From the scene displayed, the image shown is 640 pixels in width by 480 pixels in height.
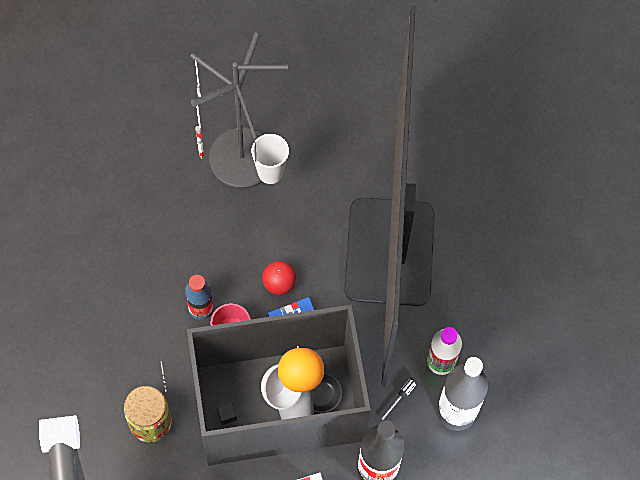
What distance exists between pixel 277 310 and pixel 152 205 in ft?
1.126

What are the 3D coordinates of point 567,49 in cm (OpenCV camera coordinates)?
(52.0, -40.0, 326.1)

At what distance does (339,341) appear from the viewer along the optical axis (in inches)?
117.26

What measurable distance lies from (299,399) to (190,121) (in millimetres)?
663

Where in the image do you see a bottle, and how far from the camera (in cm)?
[462, 395], 276.6 cm

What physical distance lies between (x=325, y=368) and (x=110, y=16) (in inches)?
35.19

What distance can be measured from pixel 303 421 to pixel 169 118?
2.554 ft

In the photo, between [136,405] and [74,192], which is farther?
[74,192]

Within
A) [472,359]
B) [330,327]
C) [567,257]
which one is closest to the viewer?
[472,359]

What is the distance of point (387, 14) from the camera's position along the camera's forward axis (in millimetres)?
3284

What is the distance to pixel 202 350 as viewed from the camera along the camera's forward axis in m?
2.891

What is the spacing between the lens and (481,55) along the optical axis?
3.252m

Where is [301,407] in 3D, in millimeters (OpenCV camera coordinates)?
(-34, 309, 2865)

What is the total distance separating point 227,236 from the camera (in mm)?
3092

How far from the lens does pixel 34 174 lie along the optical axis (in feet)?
10.283

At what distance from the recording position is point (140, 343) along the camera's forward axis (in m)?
3.007

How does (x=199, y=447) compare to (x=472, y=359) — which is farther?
(x=199, y=447)

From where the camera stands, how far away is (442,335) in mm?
2853
